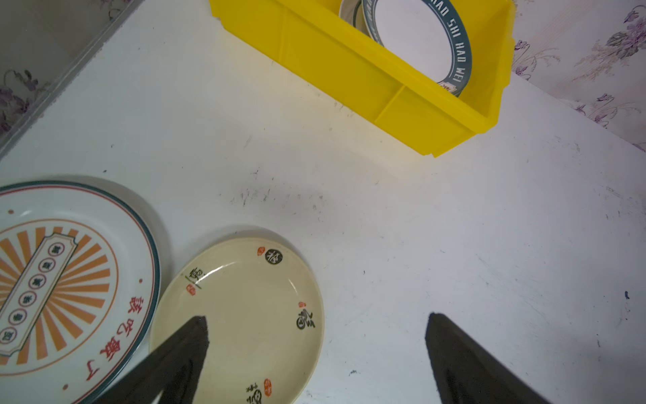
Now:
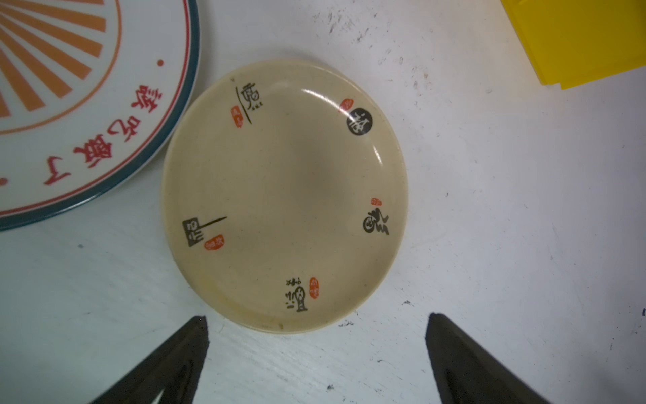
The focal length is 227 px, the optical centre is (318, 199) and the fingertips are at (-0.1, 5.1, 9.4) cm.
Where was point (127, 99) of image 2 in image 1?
[125, 309]
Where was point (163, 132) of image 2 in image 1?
[146, 323]
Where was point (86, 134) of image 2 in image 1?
[105, 339]
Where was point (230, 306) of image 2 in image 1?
out of view
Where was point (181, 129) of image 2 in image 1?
[157, 315]
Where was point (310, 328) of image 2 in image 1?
out of view
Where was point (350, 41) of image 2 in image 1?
[259, 203]
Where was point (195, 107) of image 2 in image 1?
[163, 298]
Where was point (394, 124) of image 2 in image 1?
[305, 241]
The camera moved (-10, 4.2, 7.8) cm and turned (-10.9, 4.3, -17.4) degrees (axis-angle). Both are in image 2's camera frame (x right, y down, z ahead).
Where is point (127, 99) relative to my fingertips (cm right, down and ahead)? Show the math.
Same point in image 1: (125, 309)
Lens distortion: small, but non-square pixels can throw off triangulation
Estimated depth ≈ 11.1 cm
Right of the camera ≈ -9.4 cm
Down from the camera ≈ -4.6 cm
Offset = (right, down, depth) − fingertips = (-9.4, -4.6, 11.1) − (-0.1, 5.1, 9.4) = (-9.3, -9.7, 1.7) cm
Between the fingers? no
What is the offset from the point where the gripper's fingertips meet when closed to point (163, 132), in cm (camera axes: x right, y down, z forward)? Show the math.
Same point in image 1: (146, 323)
Lens distortion: small, but non-square pixels can throw off triangulation
Estimated depth ≈ 11.0 cm
Right of the camera ≈ -7.6 cm
Down from the camera ≈ -3.0 cm
Offset = (right, down, depth) − fingertips = (-7.6, -3.0, 11.0) − (-0.1, 5.1, 9.4) = (-7.5, -8.1, 1.6) cm
Between the fingers? no
